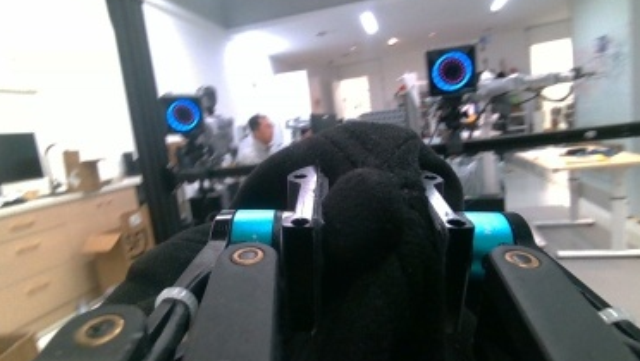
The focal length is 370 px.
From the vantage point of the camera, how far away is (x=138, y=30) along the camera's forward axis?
133.8 cm

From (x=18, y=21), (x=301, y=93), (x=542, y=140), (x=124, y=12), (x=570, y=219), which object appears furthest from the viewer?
(x=301, y=93)

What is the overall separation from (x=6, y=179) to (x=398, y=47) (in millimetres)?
5319

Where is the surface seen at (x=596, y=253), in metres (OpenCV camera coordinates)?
(2.038, 0.540, 2.700)

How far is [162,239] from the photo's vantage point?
138.0 centimetres

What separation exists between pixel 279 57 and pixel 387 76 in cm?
185.1

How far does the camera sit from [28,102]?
301.2cm

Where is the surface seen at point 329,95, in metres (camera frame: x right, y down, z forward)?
(0.163, -1.426, 6.252)

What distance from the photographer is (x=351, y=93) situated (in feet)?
20.092

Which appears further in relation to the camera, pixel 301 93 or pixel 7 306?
pixel 301 93

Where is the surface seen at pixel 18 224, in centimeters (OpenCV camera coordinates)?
(-200.0, 29.1, 248.4)

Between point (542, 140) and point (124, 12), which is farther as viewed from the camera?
point (124, 12)

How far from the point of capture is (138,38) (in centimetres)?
133.4

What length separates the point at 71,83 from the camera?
11.060 feet

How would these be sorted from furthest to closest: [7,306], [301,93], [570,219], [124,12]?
1. [301,93]
2. [570,219]
3. [7,306]
4. [124,12]

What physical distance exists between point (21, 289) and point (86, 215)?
700mm

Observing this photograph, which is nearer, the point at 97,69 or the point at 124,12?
the point at 124,12

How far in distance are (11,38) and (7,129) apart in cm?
74.6

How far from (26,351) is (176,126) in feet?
2.547

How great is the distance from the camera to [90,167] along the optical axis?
308.7cm

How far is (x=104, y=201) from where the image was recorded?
10.384ft

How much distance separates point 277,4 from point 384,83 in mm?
2061

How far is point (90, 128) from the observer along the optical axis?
3470 millimetres
